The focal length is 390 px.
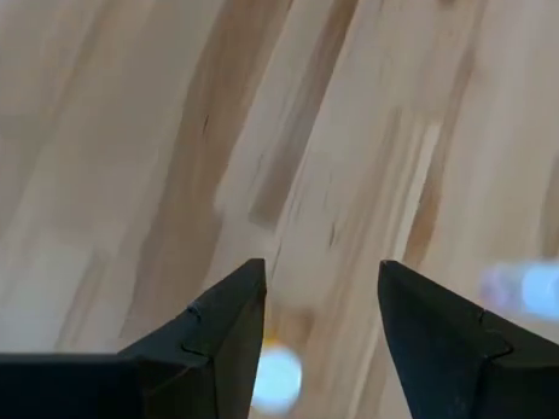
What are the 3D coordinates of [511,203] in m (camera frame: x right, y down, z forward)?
(0.173, -0.005, 0.284)

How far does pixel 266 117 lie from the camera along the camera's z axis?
26.8cm

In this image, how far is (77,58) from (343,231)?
0.208 metres

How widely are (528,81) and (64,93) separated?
1.104 ft

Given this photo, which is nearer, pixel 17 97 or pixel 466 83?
pixel 17 97

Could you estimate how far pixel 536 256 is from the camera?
281 millimetres

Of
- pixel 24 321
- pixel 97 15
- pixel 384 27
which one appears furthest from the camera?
pixel 384 27

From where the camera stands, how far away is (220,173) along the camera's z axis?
0.853ft

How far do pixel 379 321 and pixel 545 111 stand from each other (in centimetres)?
21.0

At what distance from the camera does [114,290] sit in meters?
0.243

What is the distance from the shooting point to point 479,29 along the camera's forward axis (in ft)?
0.977

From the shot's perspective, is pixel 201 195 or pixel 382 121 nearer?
pixel 201 195

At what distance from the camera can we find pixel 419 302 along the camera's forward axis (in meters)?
0.079

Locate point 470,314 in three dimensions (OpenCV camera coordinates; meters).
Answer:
(0.036, 0.020, 0.072)

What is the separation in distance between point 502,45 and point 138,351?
344 mm

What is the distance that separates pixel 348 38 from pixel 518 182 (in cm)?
16.7

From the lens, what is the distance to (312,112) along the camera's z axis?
273mm

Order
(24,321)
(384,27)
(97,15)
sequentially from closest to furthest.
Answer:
(24,321) < (97,15) < (384,27)

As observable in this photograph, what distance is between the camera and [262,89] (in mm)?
270

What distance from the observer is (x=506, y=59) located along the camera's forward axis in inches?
11.72

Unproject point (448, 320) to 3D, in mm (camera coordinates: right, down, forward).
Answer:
(31, 20, 69)

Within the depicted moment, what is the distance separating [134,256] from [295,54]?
174 millimetres

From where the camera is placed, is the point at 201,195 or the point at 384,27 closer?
the point at 201,195
